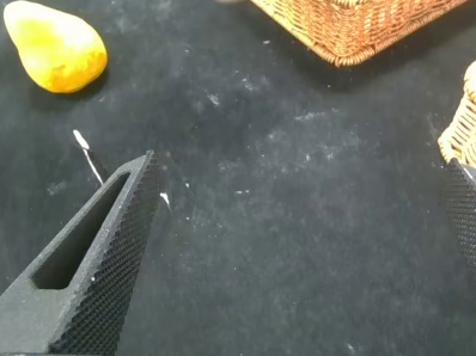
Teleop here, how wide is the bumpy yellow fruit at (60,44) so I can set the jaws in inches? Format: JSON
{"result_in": 2.6}
